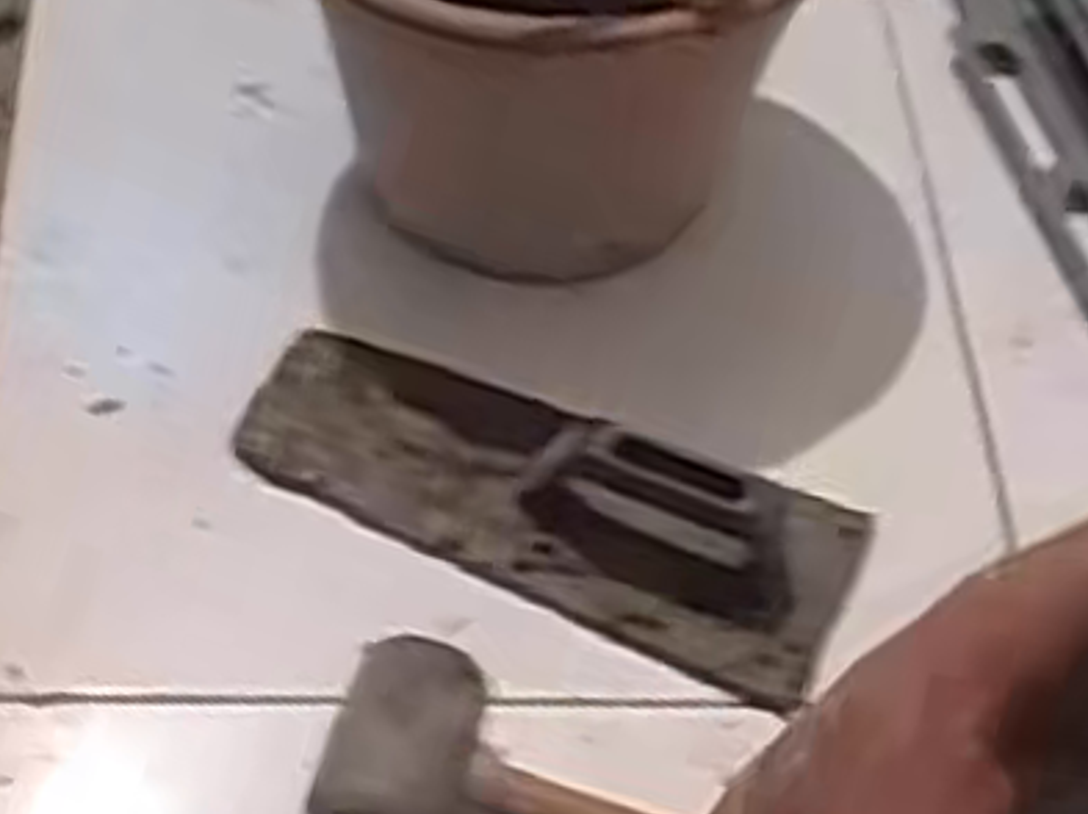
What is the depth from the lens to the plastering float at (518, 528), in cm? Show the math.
Opposite edges: (251, 398), (838, 621)
True size across the line of sight ≈ 29.1 cm
Apparent size = √((838 - 251)² + (621 - 398)²) = 628 px
Focal length ≈ 1870 px
Depth = focal length × true size / apparent size = 1870 × 29.1 / 628 = 86.7 cm
